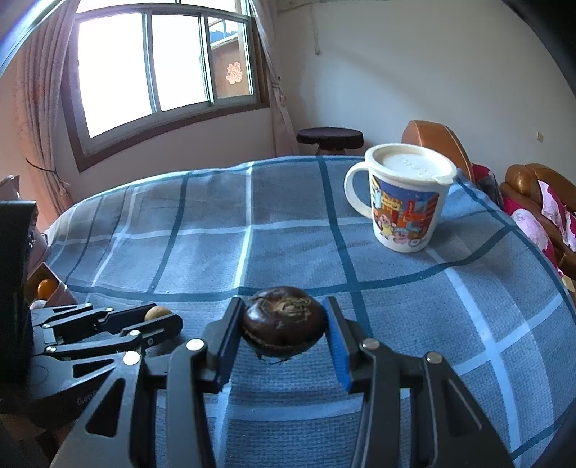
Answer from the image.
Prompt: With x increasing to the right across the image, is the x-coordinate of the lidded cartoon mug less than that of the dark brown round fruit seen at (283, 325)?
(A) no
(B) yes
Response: A

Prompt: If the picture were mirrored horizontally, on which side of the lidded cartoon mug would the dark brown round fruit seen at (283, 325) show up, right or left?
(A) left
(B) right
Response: B

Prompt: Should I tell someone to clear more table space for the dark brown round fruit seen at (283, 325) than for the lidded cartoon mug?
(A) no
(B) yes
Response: A

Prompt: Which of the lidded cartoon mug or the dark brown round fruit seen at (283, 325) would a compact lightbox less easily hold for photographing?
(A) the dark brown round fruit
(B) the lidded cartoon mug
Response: B

